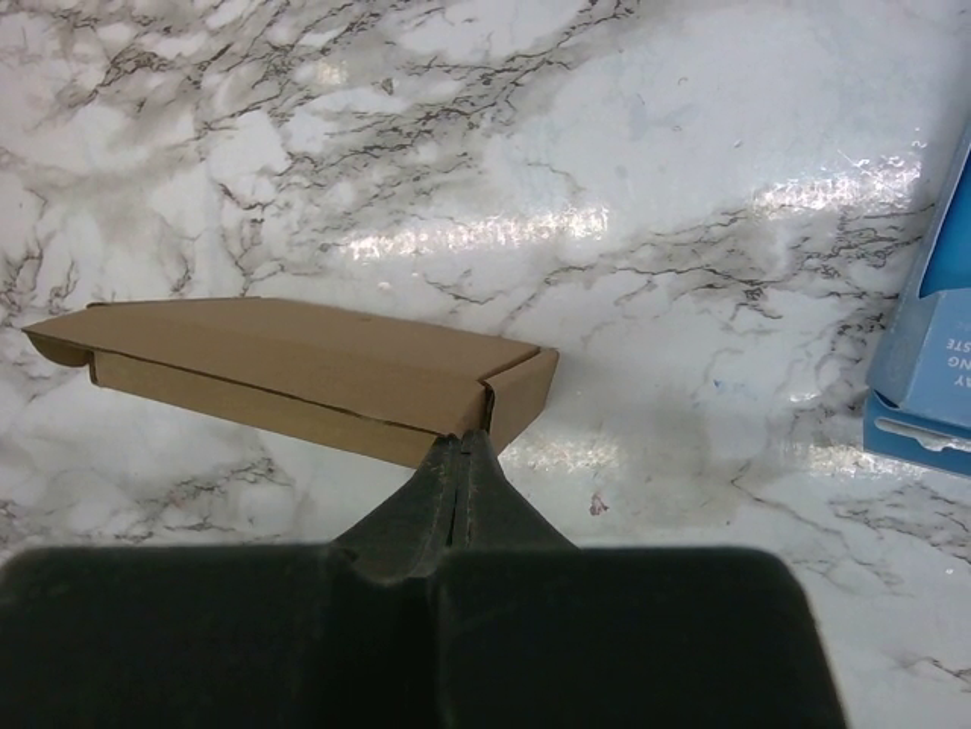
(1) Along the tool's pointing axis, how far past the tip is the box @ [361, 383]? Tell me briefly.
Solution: That'd be 1.0 in.
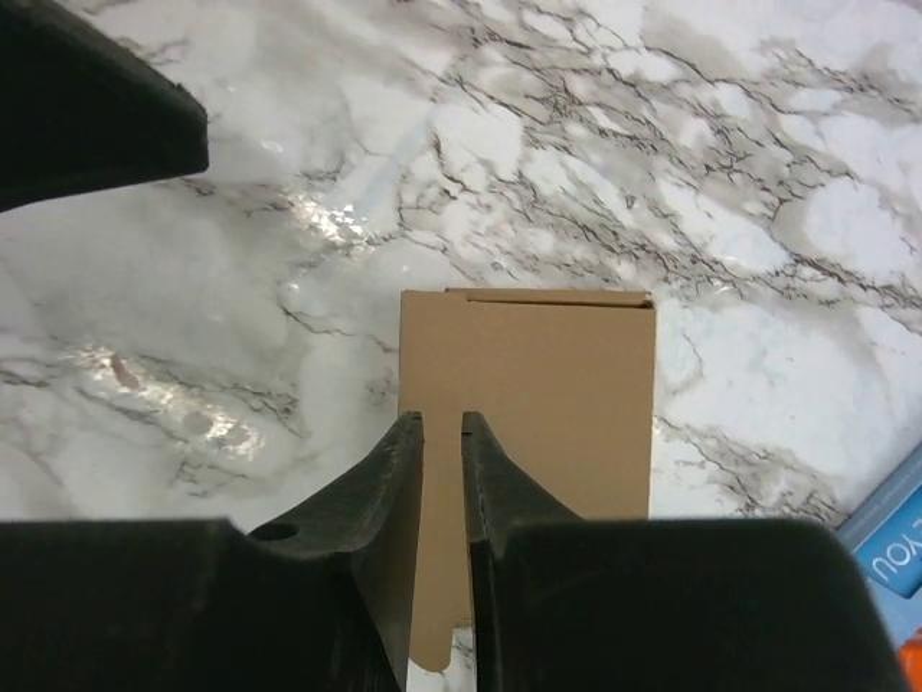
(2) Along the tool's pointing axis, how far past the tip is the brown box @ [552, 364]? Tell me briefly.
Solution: That'd be 2.1 in.
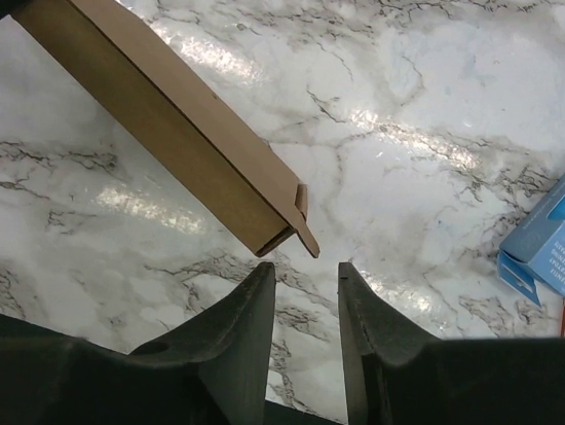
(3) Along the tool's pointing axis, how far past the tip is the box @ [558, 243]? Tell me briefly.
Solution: That'd be 2.3 in.
